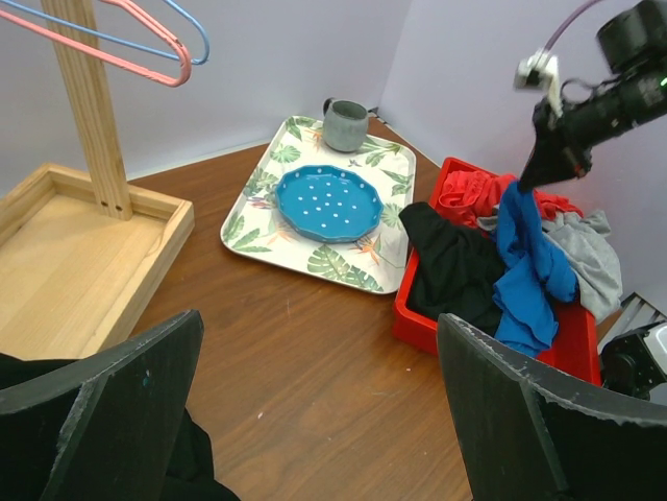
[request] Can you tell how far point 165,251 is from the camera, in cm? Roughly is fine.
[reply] 57 centimeters
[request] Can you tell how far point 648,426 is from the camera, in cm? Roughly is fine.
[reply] 5 centimeters
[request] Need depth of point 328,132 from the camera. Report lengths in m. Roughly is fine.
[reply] 0.86 meters
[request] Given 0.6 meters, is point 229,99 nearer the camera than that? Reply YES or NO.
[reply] NO
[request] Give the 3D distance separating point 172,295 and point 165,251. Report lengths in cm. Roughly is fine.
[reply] 6 centimeters
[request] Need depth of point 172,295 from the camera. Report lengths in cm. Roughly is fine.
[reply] 57 centimeters
